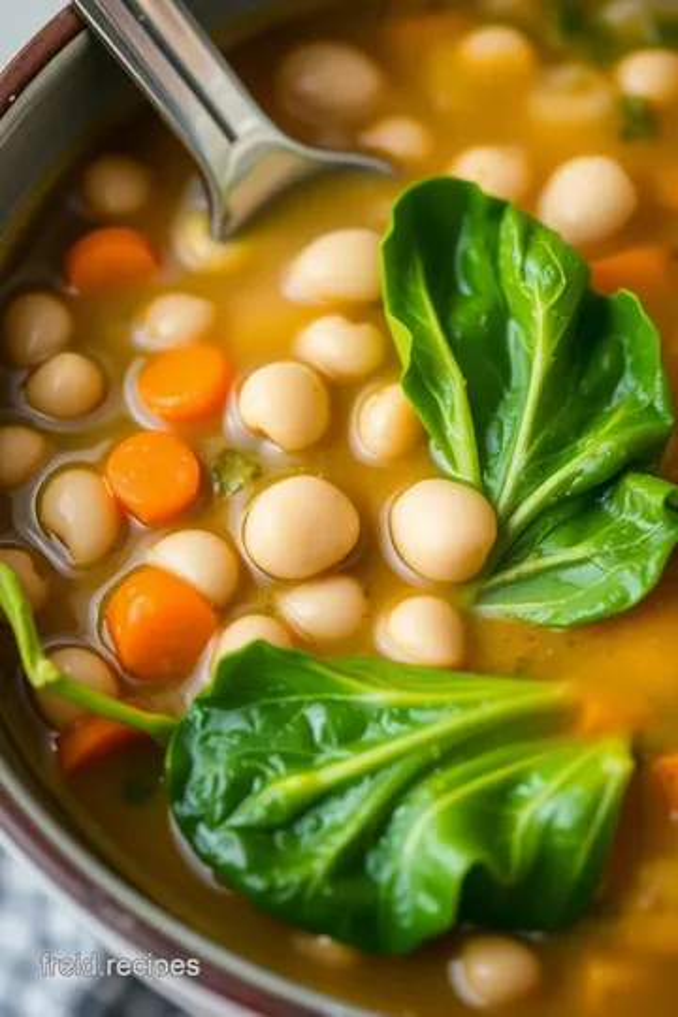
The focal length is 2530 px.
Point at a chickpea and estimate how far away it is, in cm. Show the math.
Pixel: (300, 528)
Endpoints: (243, 543), (356, 513)
Apparent size = sqrt((356 - 243)^2 + (543 - 513)^2) = 117 px
Real size ≈ 1.2 cm
Distance from the camera = focal length * real size / apparent size = 2530 * 1.2 / 117 = 25.9 cm
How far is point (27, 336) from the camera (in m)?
0.278
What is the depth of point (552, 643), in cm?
25.7
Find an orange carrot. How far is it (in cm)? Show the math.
Pixel: (159, 624)
Endpoints: (140, 569), (176, 677)
Apparent size = sqrt((176 - 140)^2 + (677 - 569)^2) = 114 px
Real size ≈ 1.1 cm
Distance from the camera = focal length * real size / apparent size = 2530 * 1.1 / 114 = 24.4 cm
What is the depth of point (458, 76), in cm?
30.0
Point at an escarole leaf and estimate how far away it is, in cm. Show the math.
Pixel: (394, 797)
Endpoints: (168, 763), (613, 827)
Apparent size = sqrt((613 - 168)^2 + (827 - 763)^2) = 450 px
Real size ≈ 4.3 cm
Distance from the camera = focal length * real size / apparent size = 2530 * 4.3 / 450 = 24.2 cm
